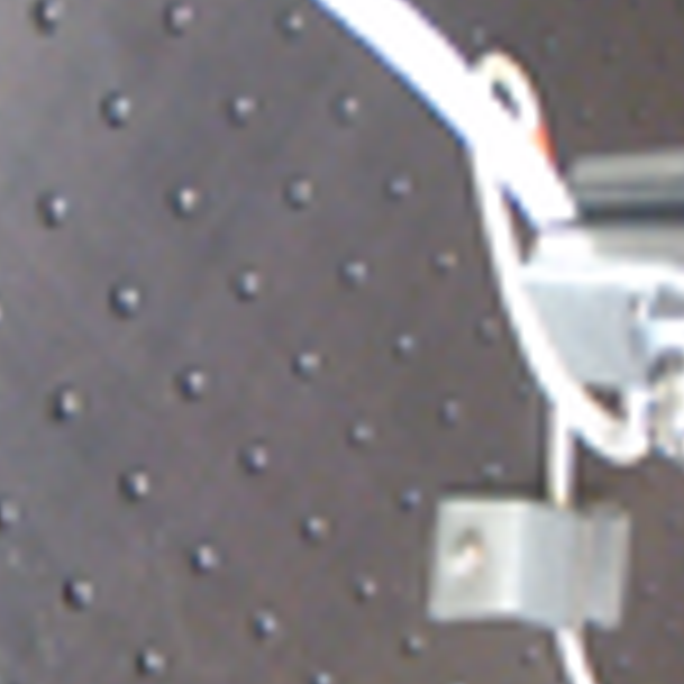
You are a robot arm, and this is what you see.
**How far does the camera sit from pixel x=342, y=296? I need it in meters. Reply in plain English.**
Pixel x=342, y=296 sits 0.272 metres from the camera.

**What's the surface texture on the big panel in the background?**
It's covered in small raised bumps laid out in a regular pattern.

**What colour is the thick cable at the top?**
White

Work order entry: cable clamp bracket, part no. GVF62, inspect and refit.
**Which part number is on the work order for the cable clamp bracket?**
The part number is GVF62.

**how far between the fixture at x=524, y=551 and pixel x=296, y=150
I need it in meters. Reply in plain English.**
As the crow flies, the fixture at x=524, y=551 to pixel x=296, y=150 is 0.127 metres.

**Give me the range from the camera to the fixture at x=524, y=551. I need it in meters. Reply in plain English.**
The camera is separated from the fixture at x=524, y=551 by 0.313 metres.

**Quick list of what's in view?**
Dark panel, white cables, metal bracket, part of a metal assembly

